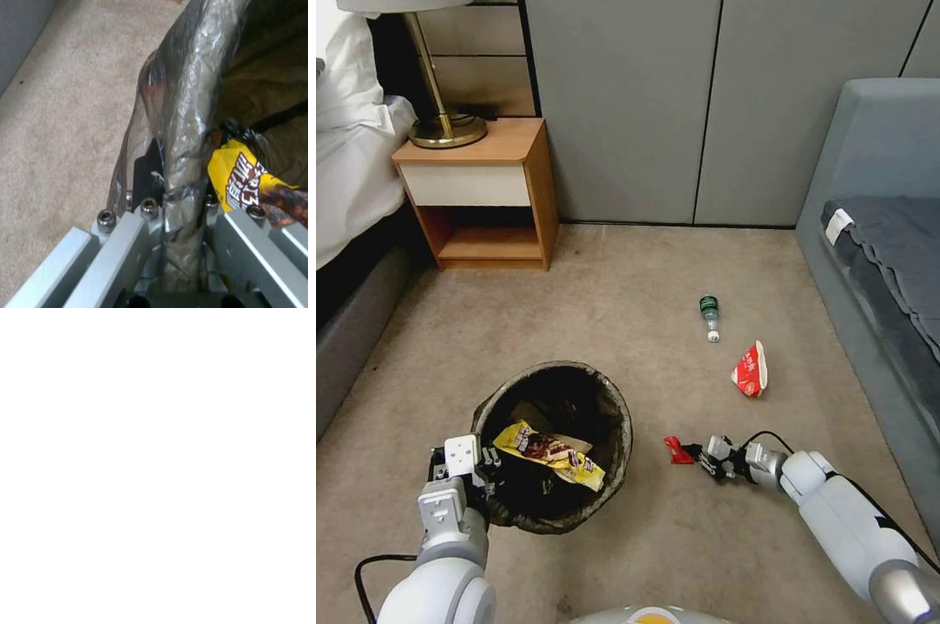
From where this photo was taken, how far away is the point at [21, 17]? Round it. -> 60 centimetres
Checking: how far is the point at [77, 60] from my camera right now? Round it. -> 65 centimetres
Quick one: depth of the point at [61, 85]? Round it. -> 59 centimetres
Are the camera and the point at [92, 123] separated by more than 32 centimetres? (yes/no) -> yes
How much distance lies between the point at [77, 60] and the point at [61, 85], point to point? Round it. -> 10 centimetres
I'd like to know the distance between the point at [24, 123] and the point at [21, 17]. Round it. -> 26 centimetres
